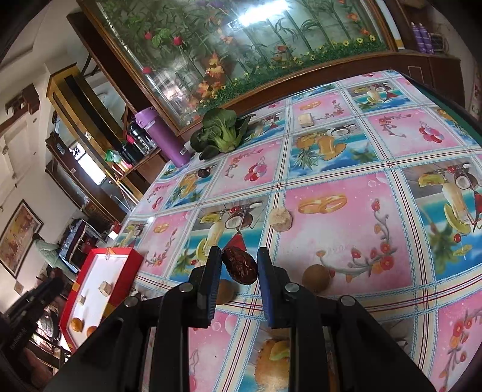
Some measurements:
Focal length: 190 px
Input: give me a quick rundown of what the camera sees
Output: A black gripper points down over a table with a colorful fruit-patterned top, with a dark reddish-brown item by its fingertips. A few small pale and brown lumps are scattered around, with a leafy green item and a purple bottle near the far edge. A red tray with a white inside sits off to the left.
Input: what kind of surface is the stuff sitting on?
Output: A tabletop covered in a colorful, tile-like fruit print.
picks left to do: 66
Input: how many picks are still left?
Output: 66 picks
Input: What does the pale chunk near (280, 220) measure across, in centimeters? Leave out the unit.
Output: 2.5
